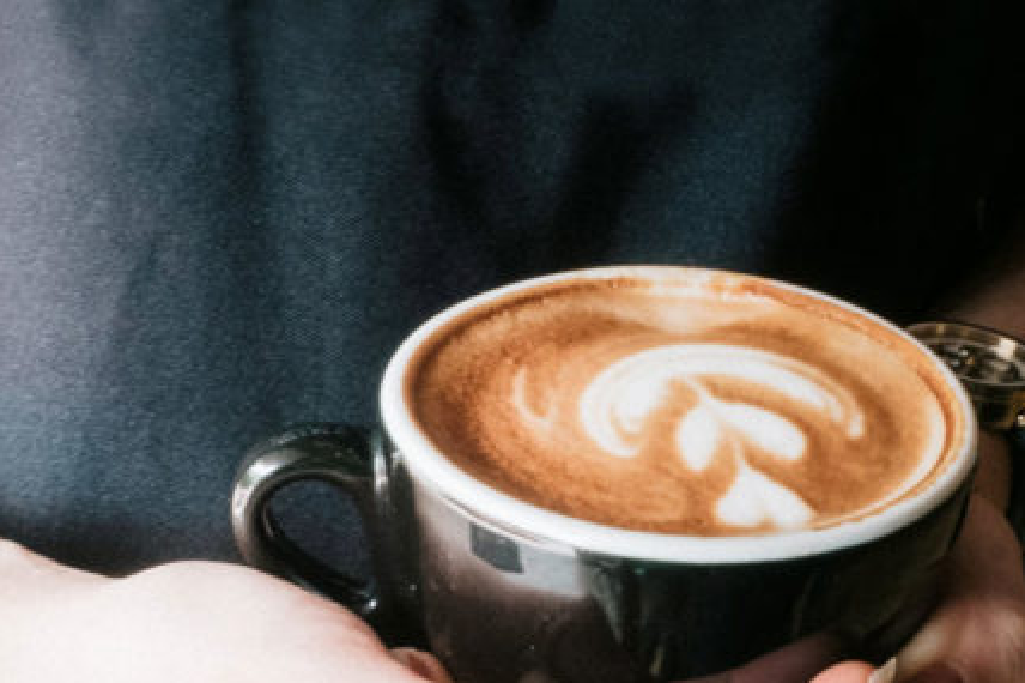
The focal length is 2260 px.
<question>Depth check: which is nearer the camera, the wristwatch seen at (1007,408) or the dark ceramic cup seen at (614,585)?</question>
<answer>dark ceramic cup</answer>
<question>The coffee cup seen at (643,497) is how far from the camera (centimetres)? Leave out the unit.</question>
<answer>37.7</answer>
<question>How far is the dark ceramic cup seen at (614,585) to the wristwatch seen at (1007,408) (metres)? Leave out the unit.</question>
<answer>0.121</answer>
